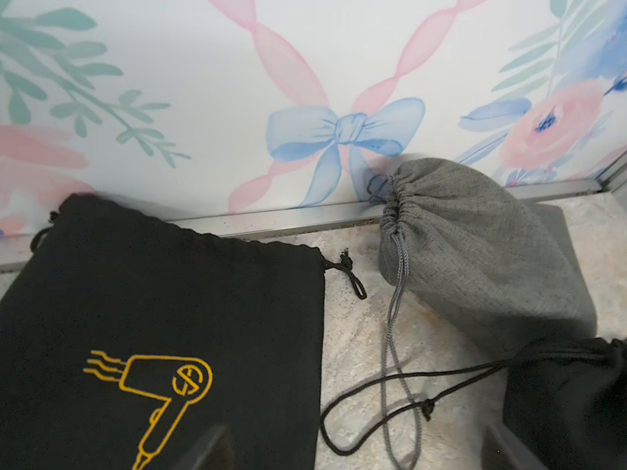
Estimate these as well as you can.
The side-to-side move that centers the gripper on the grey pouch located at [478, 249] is 0.09 m to the right.
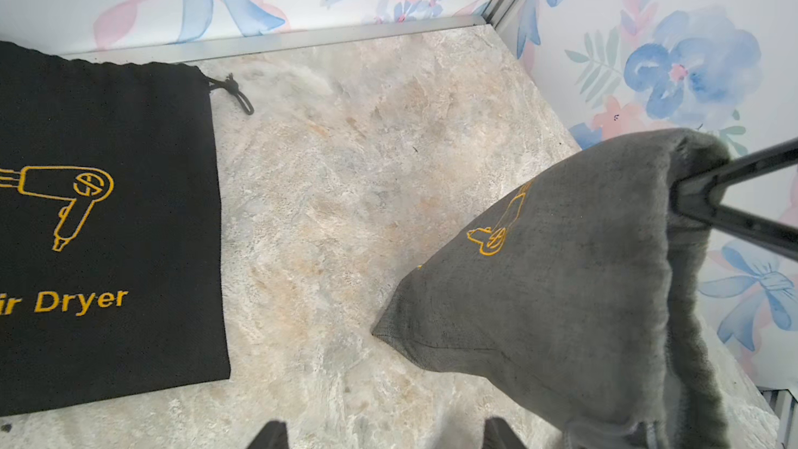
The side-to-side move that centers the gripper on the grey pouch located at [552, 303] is 0.08 m to the right.
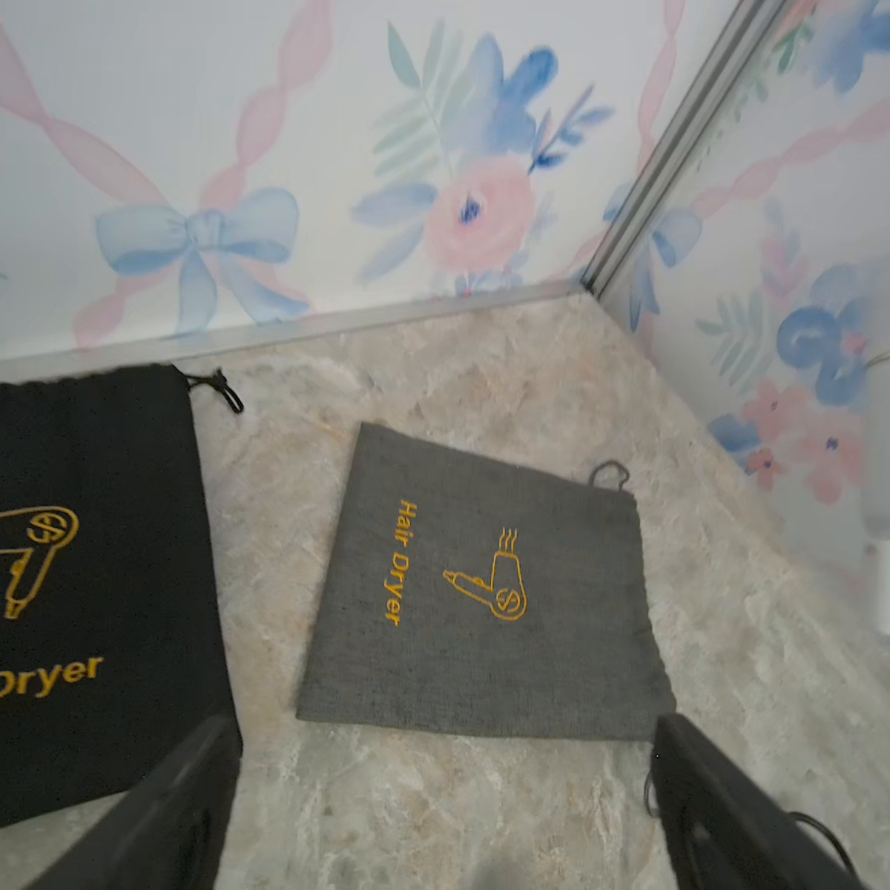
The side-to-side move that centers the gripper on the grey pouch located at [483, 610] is 0.03 m to the right.
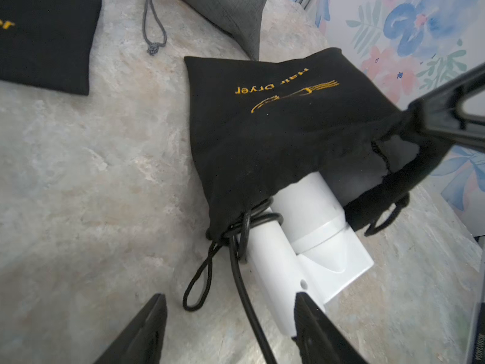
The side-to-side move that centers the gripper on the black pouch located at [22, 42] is 0.18 m to the left.
